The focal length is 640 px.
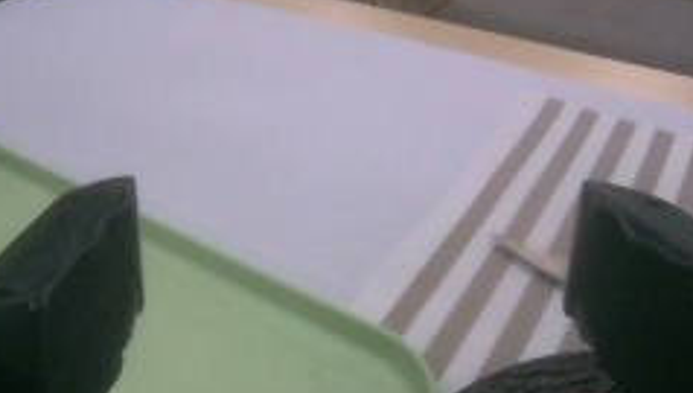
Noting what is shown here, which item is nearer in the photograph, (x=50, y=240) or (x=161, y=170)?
(x=50, y=240)

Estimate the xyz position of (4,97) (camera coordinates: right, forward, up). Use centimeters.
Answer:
(-24.2, 42.6, 7.0)

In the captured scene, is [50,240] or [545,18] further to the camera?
[545,18]

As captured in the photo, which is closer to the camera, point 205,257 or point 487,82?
point 205,257

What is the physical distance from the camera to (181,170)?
36.7 centimetres

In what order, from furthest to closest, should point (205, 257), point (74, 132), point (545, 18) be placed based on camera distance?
point (545, 18), point (74, 132), point (205, 257)

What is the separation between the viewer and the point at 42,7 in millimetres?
552

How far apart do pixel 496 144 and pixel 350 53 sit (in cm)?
15.4

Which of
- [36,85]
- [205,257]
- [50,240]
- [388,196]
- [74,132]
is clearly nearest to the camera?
[50,240]

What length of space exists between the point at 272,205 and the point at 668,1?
1.39m

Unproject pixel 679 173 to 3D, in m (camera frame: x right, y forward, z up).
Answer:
(0.188, 0.374, 0.014)

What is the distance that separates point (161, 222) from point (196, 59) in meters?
0.21

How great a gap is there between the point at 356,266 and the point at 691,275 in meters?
0.24

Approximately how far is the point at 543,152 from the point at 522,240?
0.278ft

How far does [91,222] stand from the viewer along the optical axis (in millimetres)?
69

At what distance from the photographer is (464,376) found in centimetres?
25.8

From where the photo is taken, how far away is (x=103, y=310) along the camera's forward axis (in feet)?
0.23

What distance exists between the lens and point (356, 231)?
0.33 m

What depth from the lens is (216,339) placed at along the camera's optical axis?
0.875 ft

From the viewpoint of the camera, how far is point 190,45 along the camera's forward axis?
1.633 feet

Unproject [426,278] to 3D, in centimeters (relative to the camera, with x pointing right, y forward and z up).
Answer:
(3.7, 30.2, -3.8)

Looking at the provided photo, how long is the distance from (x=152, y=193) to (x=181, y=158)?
35mm

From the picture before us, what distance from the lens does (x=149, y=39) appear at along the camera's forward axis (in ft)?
1.66
